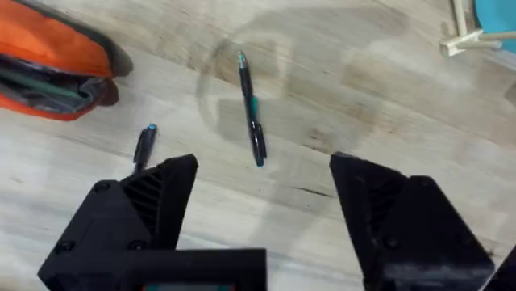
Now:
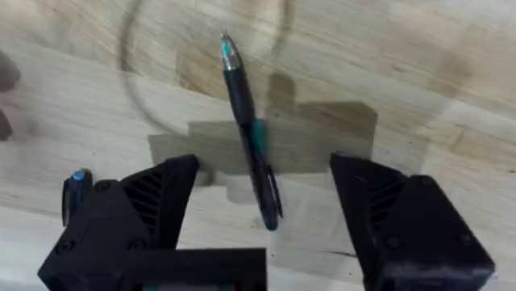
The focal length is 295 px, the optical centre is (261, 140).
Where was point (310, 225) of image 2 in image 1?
[283, 168]
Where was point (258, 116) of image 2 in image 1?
[255, 95]
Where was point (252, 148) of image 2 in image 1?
[251, 112]
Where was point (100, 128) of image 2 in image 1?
[169, 99]
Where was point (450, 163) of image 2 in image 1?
[358, 127]
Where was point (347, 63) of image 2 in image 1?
[300, 69]
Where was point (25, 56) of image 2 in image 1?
[139, 58]
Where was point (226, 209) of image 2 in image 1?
[233, 155]
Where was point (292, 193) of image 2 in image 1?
[272, 144]
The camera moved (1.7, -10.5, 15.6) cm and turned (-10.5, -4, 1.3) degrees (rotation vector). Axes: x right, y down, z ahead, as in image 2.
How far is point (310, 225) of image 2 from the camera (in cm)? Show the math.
Same point in image 1: (283, 168)
Lens distortion: small
Corrected for the turn = (283, 168) rotated by (10.5, 4, -1.3) degrees = (304, 113)
Parallax in y = 113 - 225 = -112 px
Pixels from centre = 113 - 140 = -27 px
Depth = (focal length × move down - pixels from centre × move ahead) / parallax = (295 × (-10.5) - (-27) × 15.6) / (-112) = (-3097.5 - (-421.2)) / (-112) = -2676.3 / (-112) = 23.9 cm
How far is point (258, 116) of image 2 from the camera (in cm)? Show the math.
Same point in image 1: (255, 95)
Lens distortion: small
Corrected for the turn = (255, 95) rotated by (10.5, 4, -1.3) degrees = (274, 37)
Parallax in y = 37 - 116 = -79 px
Pixels from centre = 37 - 140 = -103 px
Depth = (focal length × move down - pixels from centre × move ahead) / parallax = (295 × (-10.5) - (-103) × 15.6) / (-79) = (-3097.5 - (-1606.8)) / (-79) = -1490.7 / (-79) = 18.9 cm
